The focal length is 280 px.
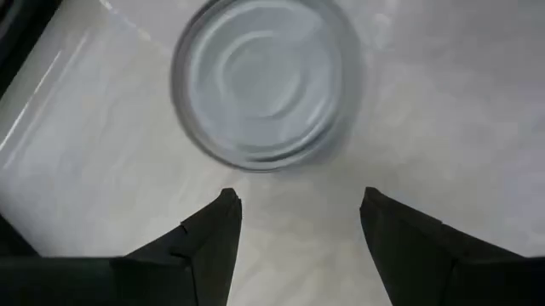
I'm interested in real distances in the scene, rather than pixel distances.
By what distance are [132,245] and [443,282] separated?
16.9 cm

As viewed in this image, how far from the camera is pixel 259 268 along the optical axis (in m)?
0.155

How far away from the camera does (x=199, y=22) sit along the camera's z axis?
161 mm

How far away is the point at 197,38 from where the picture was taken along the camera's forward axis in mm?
162

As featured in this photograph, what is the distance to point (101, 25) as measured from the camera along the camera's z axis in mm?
175

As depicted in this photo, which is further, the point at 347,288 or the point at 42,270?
the point at 347,288

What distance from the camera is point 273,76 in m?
0.155

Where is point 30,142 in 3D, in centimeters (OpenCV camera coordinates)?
(-16.6, -0.9, 18.5)

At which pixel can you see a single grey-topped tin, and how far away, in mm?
(265, 81), 156 mm

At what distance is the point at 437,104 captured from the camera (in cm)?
13.9

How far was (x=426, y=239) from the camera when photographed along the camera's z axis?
66 millimetres

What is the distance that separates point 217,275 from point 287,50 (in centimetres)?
12.3

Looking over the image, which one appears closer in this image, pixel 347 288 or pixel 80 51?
pixel 347 288

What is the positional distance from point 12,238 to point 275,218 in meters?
0.177

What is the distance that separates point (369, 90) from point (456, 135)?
48 millimetres

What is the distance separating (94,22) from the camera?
17.6 centimetres

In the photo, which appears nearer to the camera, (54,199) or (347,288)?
(347,288)

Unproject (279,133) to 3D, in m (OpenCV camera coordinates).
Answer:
(0.002, -0.012, 0.155)
